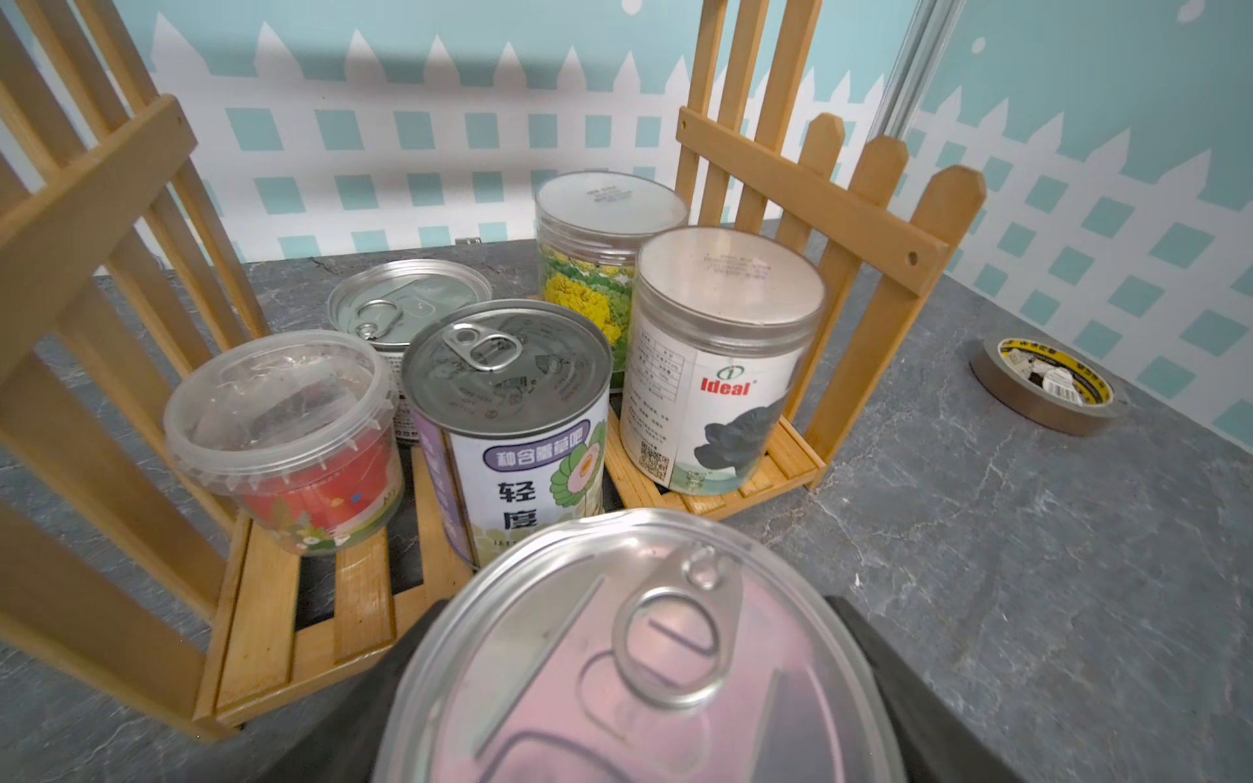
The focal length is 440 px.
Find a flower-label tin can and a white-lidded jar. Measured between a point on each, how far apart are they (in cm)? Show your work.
Flower-label tin can: pixel (506, 368), depth ≈ 15.9 cm
White-lidded jar: pixel (728, 295), depth ≈ 17.5 cm
Offset across the image ≈ 8.8 cm
Depth offset = 17.5 - 15.9 = 1.6 cm
Straight-line distance = √(offset across the image² + depth offset²) = √(8.8² + 1.6²) = 8.9 cm
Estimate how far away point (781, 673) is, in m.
0.069
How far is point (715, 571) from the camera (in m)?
0.082
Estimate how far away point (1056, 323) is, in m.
0.492
